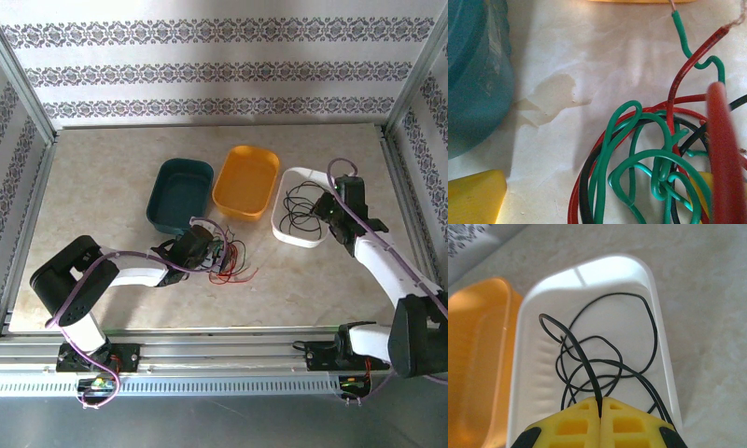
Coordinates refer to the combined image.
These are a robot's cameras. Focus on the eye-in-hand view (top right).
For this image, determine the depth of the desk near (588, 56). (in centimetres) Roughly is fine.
12 centimeters
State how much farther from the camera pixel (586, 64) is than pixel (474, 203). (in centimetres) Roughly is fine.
5 centimeters
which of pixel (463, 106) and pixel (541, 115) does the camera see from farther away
Pixel (541, 115)
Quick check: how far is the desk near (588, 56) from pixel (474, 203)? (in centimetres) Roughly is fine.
10 centimeters
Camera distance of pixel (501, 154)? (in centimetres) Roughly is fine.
10 centimeters
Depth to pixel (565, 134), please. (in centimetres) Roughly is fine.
11 centimeters
